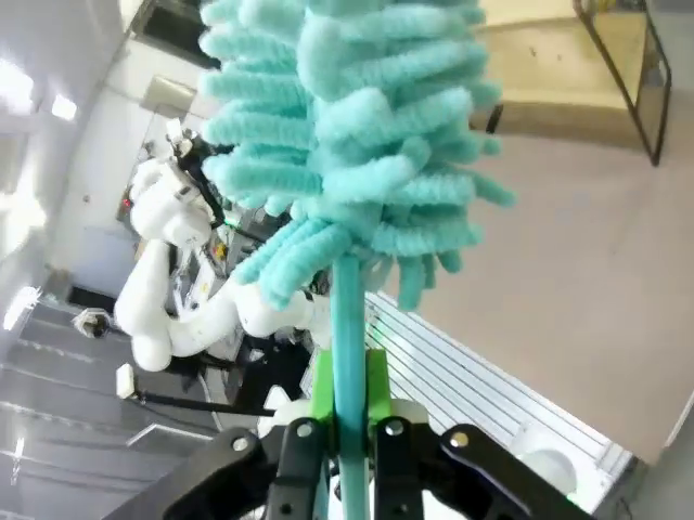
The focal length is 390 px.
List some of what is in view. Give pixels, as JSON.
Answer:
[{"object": "duster", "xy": [348, 142]}]

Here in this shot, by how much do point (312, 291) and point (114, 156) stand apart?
5.877 meters

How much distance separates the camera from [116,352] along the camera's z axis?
175.62 inches

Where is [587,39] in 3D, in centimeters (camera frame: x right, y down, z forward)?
(38.3, -36.5, 46.3)

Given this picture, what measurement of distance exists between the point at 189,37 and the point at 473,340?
6824 millimetres

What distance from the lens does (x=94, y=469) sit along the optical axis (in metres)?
2.780

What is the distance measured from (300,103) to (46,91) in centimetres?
417.1

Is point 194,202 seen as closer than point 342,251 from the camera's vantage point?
No

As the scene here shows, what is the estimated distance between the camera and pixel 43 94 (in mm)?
2648

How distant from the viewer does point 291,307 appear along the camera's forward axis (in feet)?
3.648

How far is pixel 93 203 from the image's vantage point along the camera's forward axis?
540.2 centimetres

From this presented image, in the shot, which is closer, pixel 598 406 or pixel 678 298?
pixel 678 298

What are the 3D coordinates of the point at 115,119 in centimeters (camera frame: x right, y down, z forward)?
(-373.2, -240.2, 524.1)

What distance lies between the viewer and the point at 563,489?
53.5 cm

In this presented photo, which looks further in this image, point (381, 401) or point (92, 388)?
point (92, 388)

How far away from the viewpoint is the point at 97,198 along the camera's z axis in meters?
5.412

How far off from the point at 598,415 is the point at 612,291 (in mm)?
195

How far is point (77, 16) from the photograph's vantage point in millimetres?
2501
